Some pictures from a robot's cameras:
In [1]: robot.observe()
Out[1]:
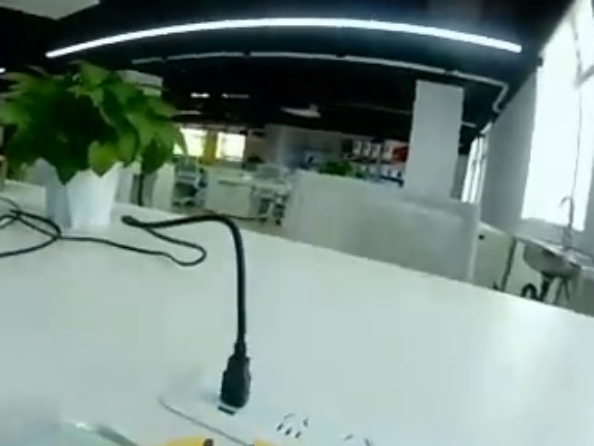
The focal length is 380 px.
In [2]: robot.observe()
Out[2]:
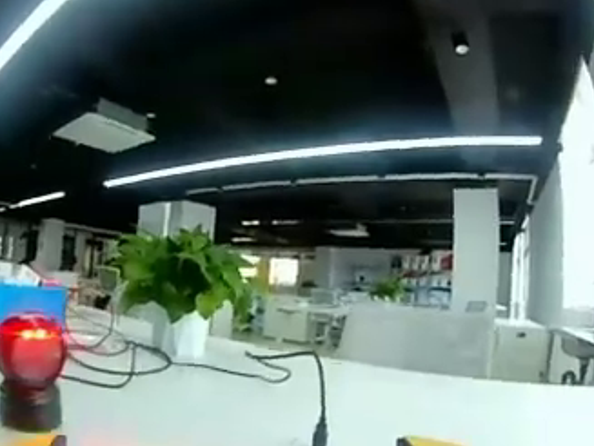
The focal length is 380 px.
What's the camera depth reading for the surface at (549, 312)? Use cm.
Approx. 359.4 centimetres.

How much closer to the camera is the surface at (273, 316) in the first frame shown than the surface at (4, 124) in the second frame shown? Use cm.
325.4 centimetres.

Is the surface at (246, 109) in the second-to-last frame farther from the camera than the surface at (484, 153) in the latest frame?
Yep.

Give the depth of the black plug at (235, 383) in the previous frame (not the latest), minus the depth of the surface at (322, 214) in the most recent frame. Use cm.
-518.1 centimetres.

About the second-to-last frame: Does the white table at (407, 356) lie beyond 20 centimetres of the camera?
Yep.

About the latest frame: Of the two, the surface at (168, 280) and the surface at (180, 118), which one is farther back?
The surface at (180, 118).

